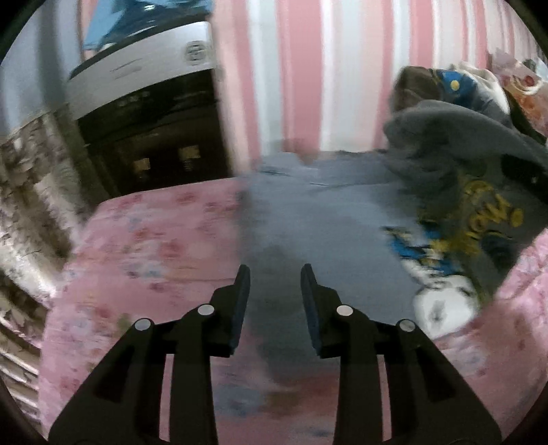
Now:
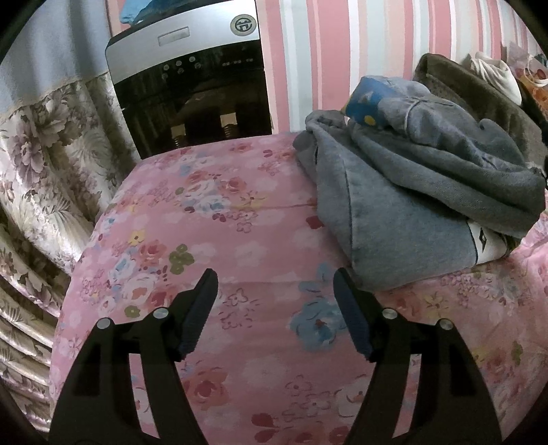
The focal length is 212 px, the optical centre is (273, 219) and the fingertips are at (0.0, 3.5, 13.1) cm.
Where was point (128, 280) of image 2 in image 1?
[87, 339]
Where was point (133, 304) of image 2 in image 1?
[91, 361]
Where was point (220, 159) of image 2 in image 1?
[166, 212]
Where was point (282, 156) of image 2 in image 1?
[224, 212]
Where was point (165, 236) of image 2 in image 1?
[112, 301]
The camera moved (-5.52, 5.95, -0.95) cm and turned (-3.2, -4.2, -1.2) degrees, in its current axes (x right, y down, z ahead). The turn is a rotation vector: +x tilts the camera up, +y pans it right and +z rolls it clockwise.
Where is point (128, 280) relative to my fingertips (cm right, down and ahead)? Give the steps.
Match in image 1: (87, 339)
Lens distortion: too large to triangulate
Depth by eye ≈ 16.3 cm
Right of the camera ≈ -13.9 cm
Down from the camera ≈ 5.9 cm
Offset = (right, down, depth) − fingertips = (-13.9, 5.9, 16.3) − (0.0, 3.5, 13.1) = (-13.9, 2.4, 3.2) cm
If I closed now, would that point be between the fingertips? no
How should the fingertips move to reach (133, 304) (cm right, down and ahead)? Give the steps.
Match in image 1: (91, 361)
Lens distortion: too large to triangulate
Depth by eye ≈ 14.7 cm
Right of the camera ≈ -12.5 cm
Down from the camera ≈ 7.6 cm
Offset = (right, down, depth) − fingertips = (-12.5, 7.6, 14.7) − (0.0, 3.5, 13.1) = (-12.5, 4.1, 1.6) cm
If I closed now, would that point be between the fingertips? no
